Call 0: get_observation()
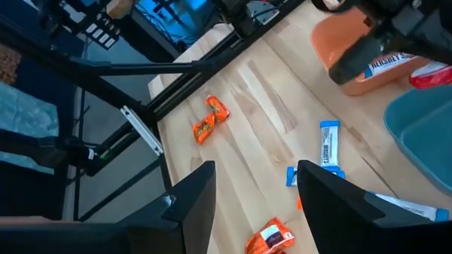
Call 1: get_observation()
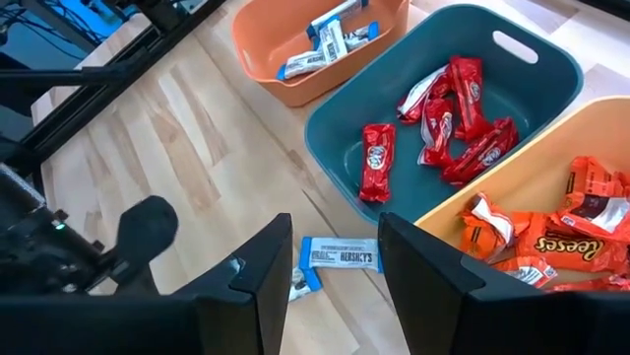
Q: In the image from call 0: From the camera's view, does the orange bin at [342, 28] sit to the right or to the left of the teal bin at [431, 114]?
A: Left
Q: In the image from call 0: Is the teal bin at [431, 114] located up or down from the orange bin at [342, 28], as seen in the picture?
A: Down
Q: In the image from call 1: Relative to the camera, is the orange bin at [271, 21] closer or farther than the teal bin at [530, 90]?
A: Farther
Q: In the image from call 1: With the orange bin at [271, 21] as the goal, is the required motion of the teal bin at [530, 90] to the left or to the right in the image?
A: Left
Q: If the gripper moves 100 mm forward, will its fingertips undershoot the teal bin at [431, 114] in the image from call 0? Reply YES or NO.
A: YES
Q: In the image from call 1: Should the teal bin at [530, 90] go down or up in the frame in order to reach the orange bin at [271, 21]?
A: Up
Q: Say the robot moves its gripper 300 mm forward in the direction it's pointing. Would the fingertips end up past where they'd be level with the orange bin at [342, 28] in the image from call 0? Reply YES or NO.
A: NO
